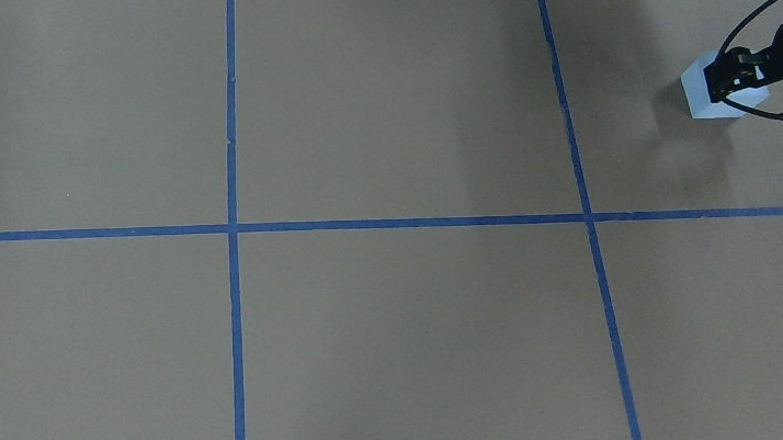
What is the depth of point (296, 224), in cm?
84.1
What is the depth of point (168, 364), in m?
0.775
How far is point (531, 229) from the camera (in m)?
0.850
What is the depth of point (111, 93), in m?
0.889
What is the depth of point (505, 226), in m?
0.851
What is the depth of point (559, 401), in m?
0.775
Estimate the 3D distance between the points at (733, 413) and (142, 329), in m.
0.615
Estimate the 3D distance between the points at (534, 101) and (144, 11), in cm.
49.2
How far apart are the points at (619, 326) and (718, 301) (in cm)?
11.9
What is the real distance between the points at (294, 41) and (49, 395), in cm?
48.3
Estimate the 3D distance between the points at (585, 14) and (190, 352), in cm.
64.4
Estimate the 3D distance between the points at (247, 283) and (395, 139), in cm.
24.2
